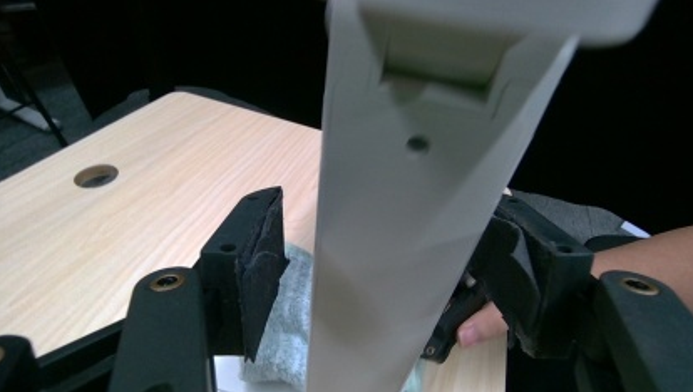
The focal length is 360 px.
I need to know: is the surface at 533,325 nearer the camera than the surface at 307,218 is? True or false?
Answer:
True.
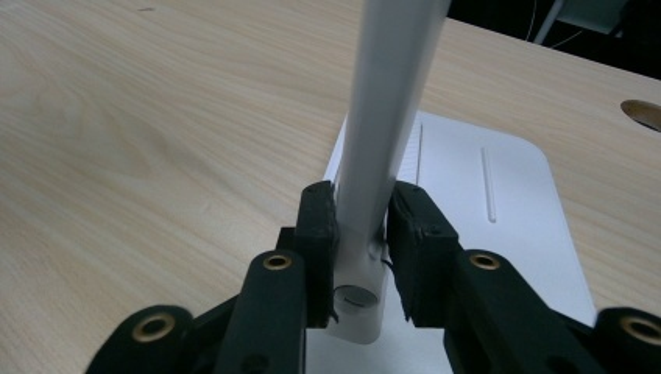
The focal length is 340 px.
I need to know: is the surface at 30,184 nearer the camera than the surface at 421,217 is? True or false?
Answer:
False.
